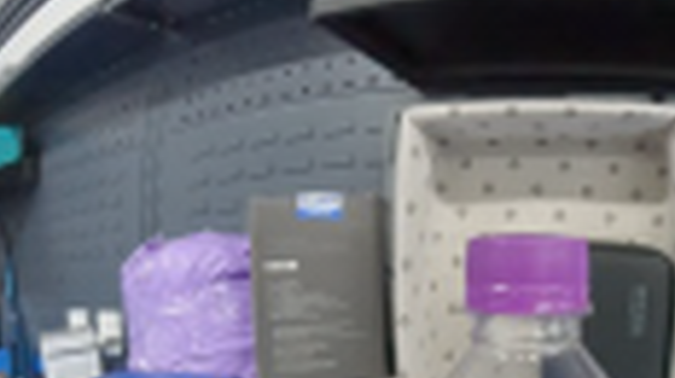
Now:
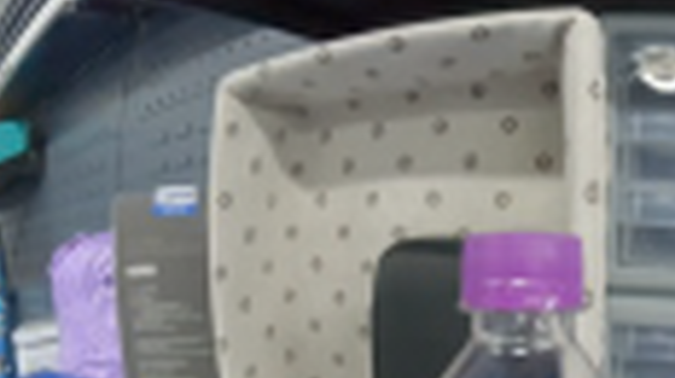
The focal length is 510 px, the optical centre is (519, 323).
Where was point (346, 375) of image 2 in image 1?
hidden
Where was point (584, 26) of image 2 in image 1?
out of view
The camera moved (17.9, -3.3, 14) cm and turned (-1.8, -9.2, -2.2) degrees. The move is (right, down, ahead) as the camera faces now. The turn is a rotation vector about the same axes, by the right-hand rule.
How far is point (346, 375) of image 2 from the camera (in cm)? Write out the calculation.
Same point in image 1: hidden, so can't triangulate
Depth: about 38.1 cm
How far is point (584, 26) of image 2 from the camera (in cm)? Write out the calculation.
Same point in image 1: out of view, so can't triangulate
Depth: about 21.6 cm
